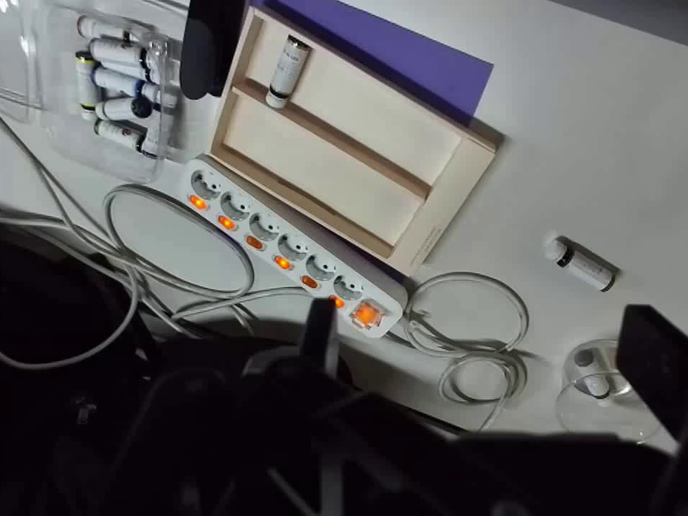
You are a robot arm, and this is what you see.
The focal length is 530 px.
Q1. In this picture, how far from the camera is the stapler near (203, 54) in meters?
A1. 0.545 metres

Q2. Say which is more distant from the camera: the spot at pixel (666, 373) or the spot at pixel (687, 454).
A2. the spot at pixel (666, 373)

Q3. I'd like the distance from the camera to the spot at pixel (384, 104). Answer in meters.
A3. 0.561 metres

